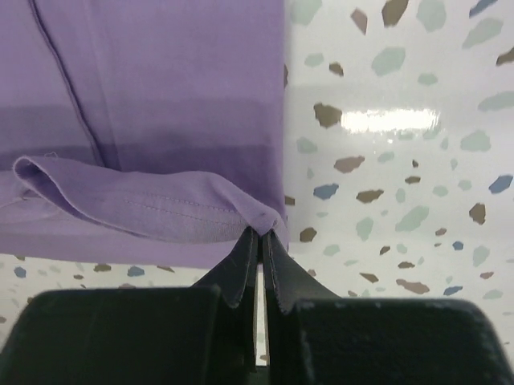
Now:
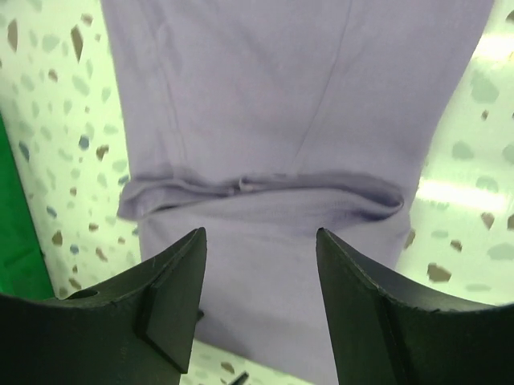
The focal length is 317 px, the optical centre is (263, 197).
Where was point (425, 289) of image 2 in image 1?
on the gripper
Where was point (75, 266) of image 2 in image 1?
out of view
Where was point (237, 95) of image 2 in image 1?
out of view
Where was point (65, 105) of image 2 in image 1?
out of view
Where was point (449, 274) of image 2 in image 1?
[339, 111]
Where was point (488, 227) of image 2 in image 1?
[363, 30]
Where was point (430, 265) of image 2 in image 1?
[315, 106]
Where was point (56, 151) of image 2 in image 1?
out of view
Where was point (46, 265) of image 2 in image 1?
out of view
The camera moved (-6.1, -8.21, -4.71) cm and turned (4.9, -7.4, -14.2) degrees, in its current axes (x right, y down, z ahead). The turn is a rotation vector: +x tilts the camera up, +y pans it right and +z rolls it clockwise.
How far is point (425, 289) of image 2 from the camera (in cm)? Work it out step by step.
Same point in image 1: it moves with the camera, so can't triangulate
Depth ≈ 7.9 cm
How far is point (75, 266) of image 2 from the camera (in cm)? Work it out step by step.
Same point in image 1: out of view, so can't triangulate
Depth ≈ 39.0 cm
